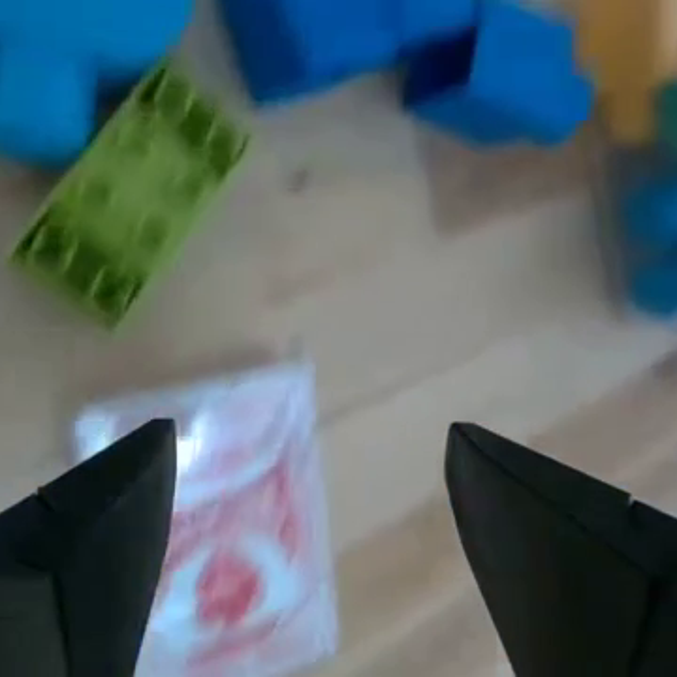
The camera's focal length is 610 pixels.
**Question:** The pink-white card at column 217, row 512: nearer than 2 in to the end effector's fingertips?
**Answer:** no

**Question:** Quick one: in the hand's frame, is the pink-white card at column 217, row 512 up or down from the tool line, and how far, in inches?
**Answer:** 2.4 in down

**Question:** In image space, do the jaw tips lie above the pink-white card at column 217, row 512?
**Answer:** yes

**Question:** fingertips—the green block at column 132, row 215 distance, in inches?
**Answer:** 3.0 in

